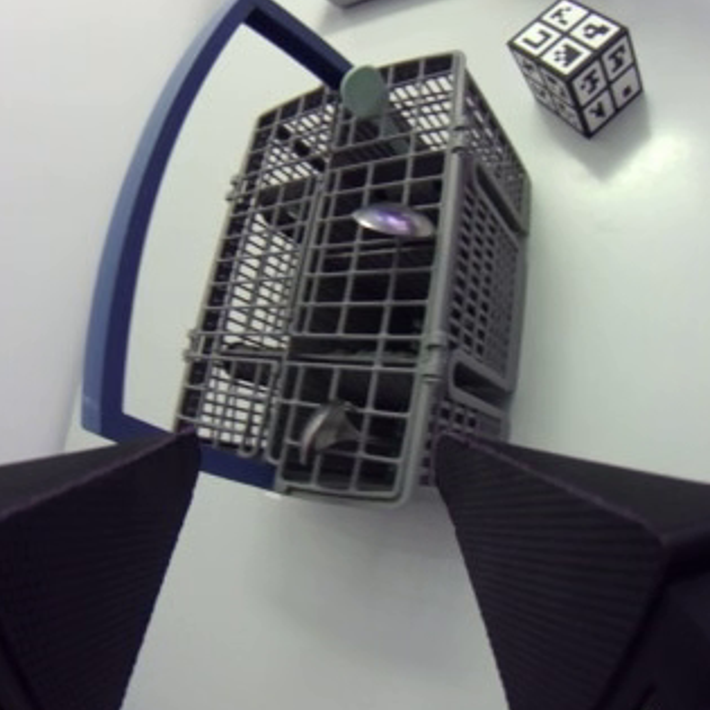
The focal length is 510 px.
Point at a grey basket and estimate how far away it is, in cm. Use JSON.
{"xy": [361, 318], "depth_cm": 22.5}
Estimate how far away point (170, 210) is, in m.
0.599
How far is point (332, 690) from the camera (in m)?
0.276
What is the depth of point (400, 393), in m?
0.200
